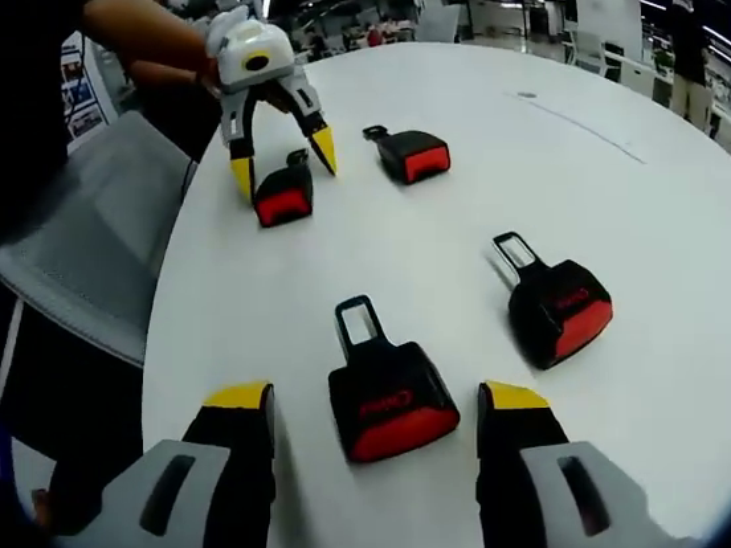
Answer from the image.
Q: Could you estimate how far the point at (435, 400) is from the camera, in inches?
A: About 3.9 in.
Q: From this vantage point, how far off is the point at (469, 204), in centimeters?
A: About 21.7 cm.
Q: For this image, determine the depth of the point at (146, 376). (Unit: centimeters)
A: About 17.0 cm.
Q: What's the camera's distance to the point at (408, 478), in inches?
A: About 4.2 in.
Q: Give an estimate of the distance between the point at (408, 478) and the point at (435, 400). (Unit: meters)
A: About 0.049 m.
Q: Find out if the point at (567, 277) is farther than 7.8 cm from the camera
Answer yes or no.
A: Yes.
